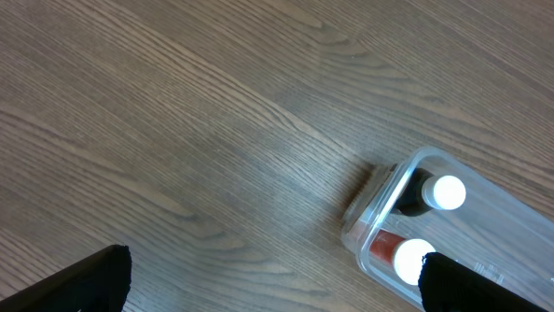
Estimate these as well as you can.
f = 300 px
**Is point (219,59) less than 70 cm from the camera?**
yes

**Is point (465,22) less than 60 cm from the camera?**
yes

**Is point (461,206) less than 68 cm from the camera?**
yes

